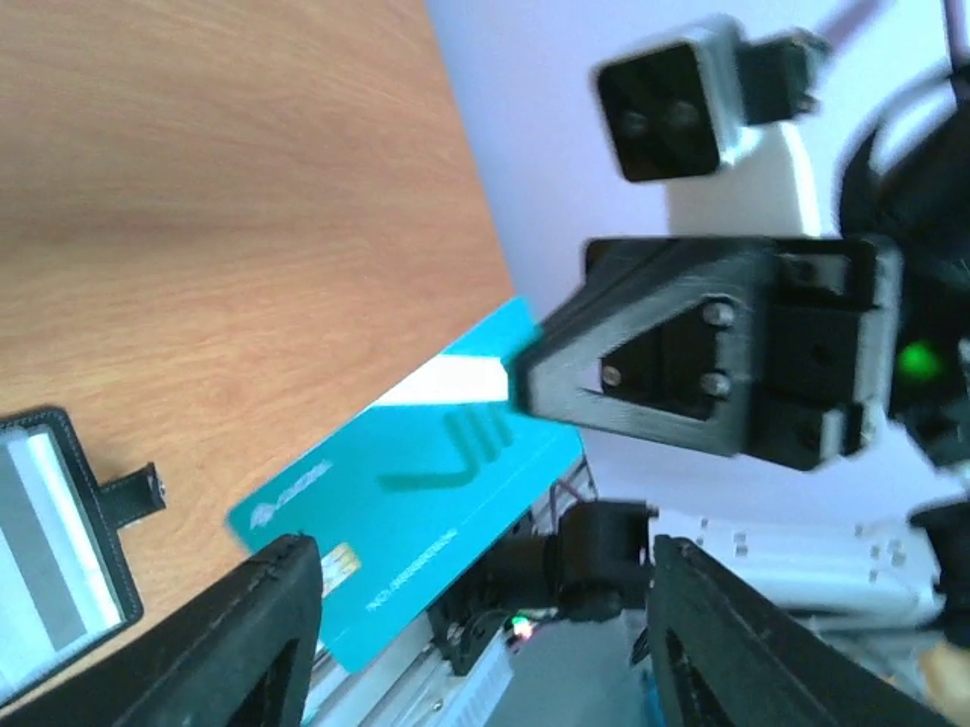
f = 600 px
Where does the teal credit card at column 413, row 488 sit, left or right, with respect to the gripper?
left
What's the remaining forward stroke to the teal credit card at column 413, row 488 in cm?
3.8cm
